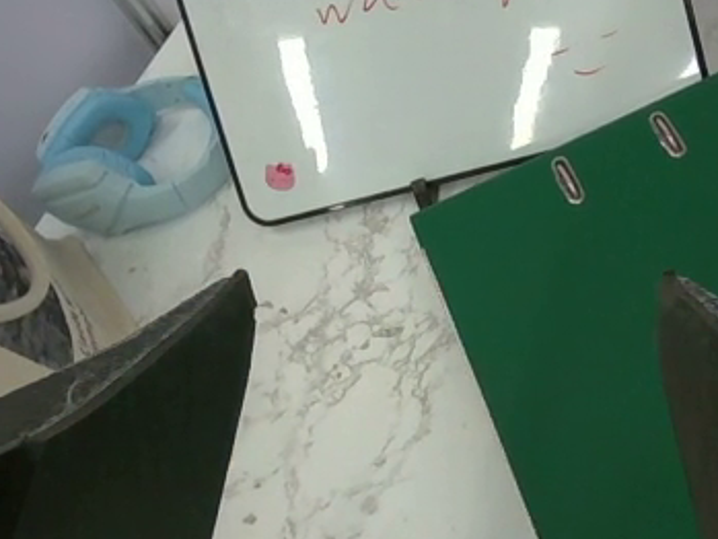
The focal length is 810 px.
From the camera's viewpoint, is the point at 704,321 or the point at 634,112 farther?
the point at 634,112

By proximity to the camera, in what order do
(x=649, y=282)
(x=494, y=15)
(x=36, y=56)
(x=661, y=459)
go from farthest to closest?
(x=36, y=56), (x=494, y=15), (x=649, y=282), (x=661, y=459)

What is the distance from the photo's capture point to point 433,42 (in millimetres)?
651

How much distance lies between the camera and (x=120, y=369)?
10.5cm

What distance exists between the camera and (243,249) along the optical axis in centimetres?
76.8

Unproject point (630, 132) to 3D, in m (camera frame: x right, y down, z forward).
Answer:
(0.198, -0.099, 0.563)

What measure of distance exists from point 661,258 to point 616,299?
0.138 feet

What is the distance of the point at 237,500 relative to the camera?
2.048 ft

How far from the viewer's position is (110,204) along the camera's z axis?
79.7cm

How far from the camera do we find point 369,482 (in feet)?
1.921

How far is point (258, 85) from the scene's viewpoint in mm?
709

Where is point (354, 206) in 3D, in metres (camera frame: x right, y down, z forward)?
(-0.002, -0.058, 0.740)

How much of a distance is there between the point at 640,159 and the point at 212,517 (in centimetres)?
49.1

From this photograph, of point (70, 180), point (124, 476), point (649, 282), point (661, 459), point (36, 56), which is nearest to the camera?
point (124, 476)

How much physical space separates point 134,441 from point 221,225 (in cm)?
71.0

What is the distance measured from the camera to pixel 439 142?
673mm

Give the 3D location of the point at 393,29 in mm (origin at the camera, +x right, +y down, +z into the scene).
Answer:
(29, -200, 658)

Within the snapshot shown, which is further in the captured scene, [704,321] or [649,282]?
[649,282]

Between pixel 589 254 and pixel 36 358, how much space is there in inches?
15.62

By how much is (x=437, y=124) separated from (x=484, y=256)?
150 millimetres

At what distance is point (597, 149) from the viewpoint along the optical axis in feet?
1.866

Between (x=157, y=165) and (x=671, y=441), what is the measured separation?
61.8 cm

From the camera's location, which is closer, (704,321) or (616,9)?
(704,321)
